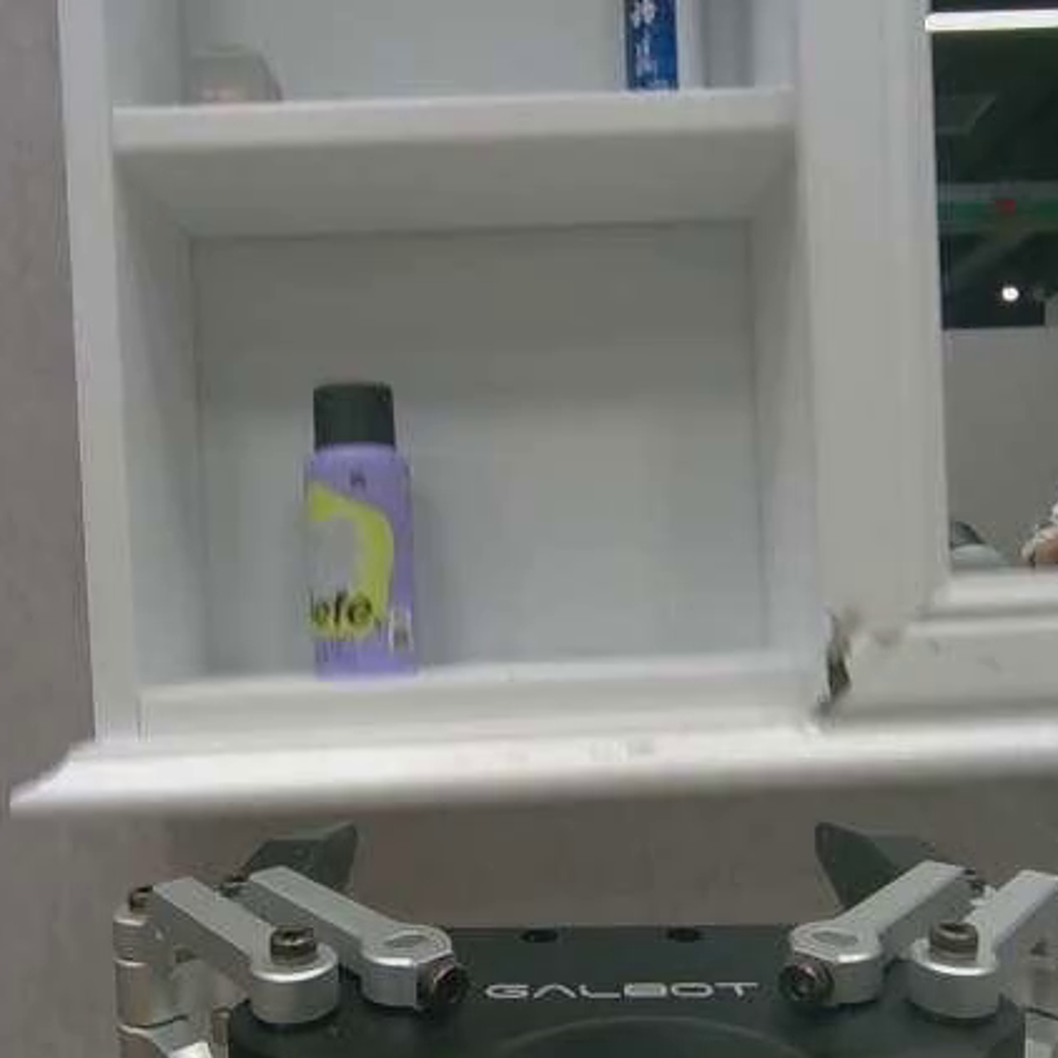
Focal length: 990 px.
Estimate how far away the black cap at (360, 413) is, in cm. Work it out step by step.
Actual size ~ 3.1 cm
Endpoints: (313, 415), (391, 413)
Size in pixels = sqrt((391 - 313)**2 + (415 - 413)**2) = 78 px
Depth = focal length * actual size / size in pixels = 990 * 3.1 / 78 = 39.3 cm
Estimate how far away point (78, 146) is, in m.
0.362
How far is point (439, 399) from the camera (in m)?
0.452
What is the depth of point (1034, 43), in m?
0.435
